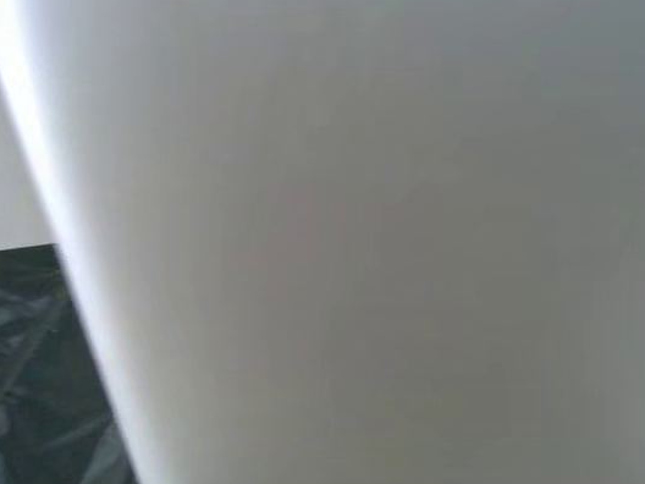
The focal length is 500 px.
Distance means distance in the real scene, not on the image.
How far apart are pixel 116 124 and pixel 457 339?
0.125 feet

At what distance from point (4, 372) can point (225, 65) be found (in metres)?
0.349

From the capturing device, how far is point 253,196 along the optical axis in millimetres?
46

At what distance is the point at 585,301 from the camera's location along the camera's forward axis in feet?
0.153

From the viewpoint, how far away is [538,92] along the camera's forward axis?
0.041 meters

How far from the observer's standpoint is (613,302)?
0.046m

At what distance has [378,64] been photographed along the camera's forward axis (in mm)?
41

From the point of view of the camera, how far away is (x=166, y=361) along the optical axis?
0.053 meters

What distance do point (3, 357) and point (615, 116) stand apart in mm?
381

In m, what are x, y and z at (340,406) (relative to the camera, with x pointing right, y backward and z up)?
(0.002, -0.053, -0.018)

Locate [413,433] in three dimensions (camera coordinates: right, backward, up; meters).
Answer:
(0.010, -0.054, -0.021)

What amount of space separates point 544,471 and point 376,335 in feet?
0.082

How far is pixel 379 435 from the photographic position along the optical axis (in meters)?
0.055

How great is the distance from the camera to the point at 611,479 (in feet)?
0.174

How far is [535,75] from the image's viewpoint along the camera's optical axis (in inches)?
1.58

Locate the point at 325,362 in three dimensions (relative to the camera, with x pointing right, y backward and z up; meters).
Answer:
(0.000, -0.051, -0.013)
